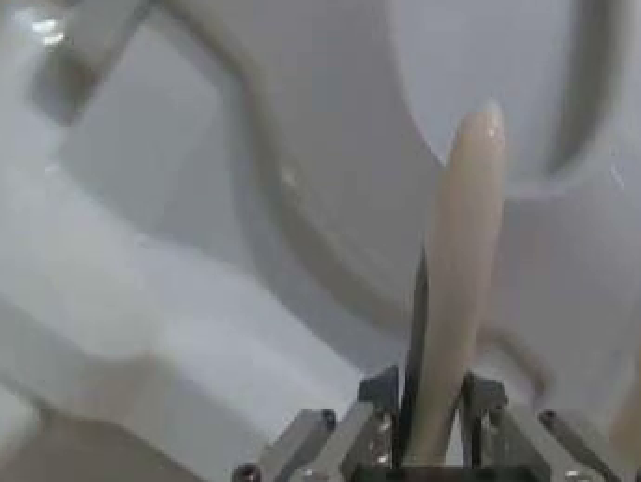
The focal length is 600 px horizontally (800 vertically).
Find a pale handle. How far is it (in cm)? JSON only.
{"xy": [457, 242], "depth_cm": 16.5}
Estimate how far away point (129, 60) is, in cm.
30.5
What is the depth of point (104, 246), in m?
0.288
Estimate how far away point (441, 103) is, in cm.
43.0
